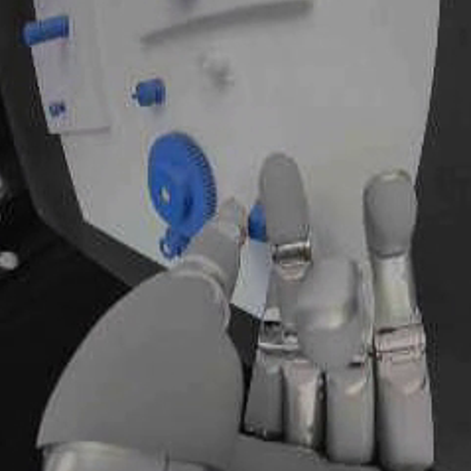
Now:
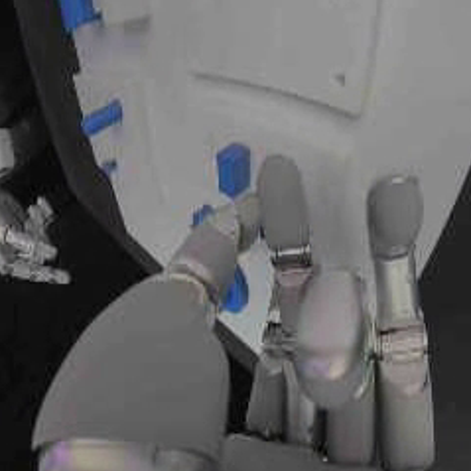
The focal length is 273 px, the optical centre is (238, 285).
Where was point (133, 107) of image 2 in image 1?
[81, 9]
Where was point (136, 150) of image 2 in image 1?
[83, 64]
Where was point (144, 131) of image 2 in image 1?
[91, 34]
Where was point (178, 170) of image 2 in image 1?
[124, 63]
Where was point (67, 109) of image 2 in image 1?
[27, 96]
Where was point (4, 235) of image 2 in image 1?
out of view
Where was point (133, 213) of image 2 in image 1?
[85, 183]
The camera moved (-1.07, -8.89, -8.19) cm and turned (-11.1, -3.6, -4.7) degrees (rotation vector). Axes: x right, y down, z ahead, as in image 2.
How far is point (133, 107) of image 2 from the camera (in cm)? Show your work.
Same point in image 1: (81, 9)
Lens distortion: too large to triangulate
Depth ≈ 20.1 cm
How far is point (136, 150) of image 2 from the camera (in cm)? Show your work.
Same point in image 1: (83, 64)
Lens distortion: too large to triangulate
Depth ≈ 23.3 cm
